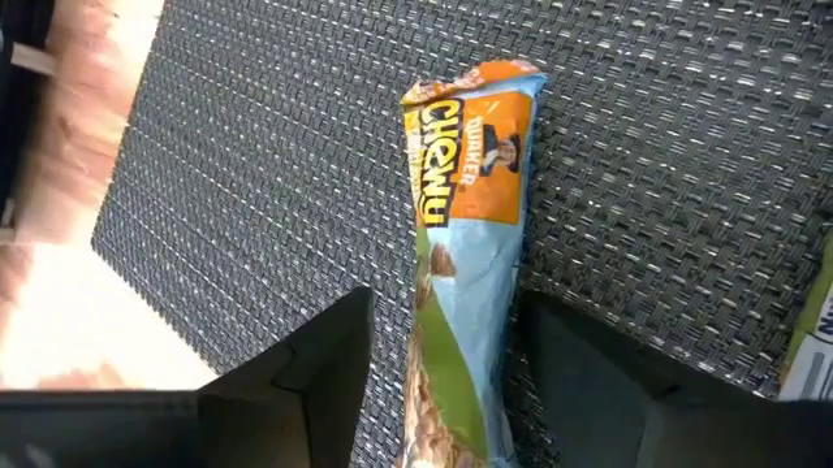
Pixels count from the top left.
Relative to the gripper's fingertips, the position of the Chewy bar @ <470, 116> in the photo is higher.
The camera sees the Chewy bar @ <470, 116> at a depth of 10.1 cm.
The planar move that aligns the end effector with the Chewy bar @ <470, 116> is 0.2 cm to the right and 4.8 cm up.
